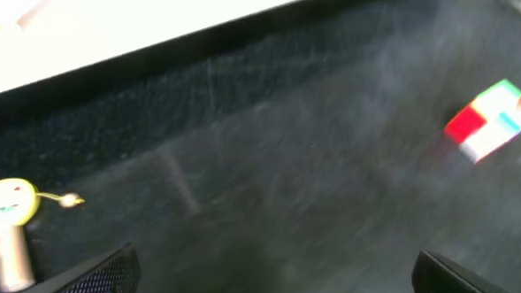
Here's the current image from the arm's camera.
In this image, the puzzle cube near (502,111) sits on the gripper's right.
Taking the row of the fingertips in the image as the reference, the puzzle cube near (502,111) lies above it.
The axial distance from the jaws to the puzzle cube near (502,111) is 8.5 in.
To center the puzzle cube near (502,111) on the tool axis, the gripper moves 9.0 in to the right and 0.8 in down.
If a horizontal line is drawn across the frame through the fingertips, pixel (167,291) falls below it.
